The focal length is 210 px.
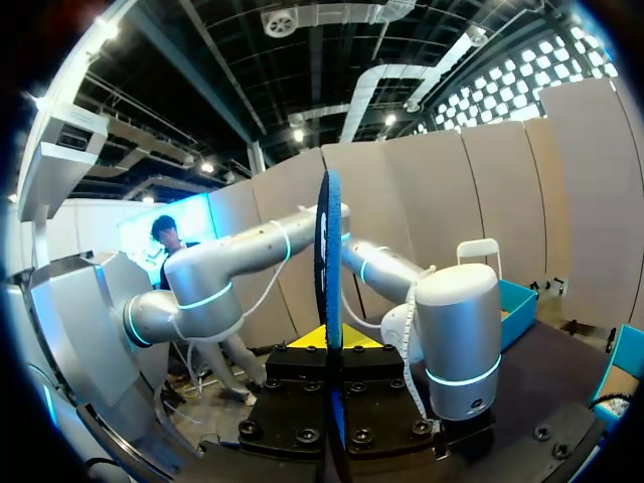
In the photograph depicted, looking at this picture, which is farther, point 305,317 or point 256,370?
point 305,317

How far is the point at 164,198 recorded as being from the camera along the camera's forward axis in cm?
393.6

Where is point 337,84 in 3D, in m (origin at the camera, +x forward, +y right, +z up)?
(3.732, 0.028, 3.676)

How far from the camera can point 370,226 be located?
1.80 metres

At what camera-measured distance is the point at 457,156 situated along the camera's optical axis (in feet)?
5.53

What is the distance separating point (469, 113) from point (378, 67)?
7.515ft

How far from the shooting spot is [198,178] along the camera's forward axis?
4.69m

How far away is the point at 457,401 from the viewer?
0.16 m

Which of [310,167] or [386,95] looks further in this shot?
[386,95]

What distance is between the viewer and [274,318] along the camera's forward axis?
2.13 m

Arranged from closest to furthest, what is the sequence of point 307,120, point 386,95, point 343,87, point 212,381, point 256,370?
1. point 256,370
2. point 212,381
3. point 343,87
4. point 386,95
5. point 307,120

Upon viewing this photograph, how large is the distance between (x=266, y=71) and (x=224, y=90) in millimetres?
890

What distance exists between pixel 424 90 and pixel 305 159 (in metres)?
4.41

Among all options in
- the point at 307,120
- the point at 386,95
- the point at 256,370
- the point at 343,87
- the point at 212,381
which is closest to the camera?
the point at 256,370

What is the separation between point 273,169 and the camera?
5.870ft

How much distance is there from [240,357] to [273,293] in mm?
789

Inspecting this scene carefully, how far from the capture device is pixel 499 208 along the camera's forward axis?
1645mm

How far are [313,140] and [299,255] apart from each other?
5.08m

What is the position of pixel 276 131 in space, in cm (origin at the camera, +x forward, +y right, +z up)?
(501.7, -164.5, 318.0)

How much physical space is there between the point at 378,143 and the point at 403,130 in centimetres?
497.8

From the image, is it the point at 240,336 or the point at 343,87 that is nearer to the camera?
the point at 240,336

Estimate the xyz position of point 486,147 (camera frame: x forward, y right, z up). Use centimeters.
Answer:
(153.5, 148.7, 99.1)

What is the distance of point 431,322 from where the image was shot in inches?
7.11
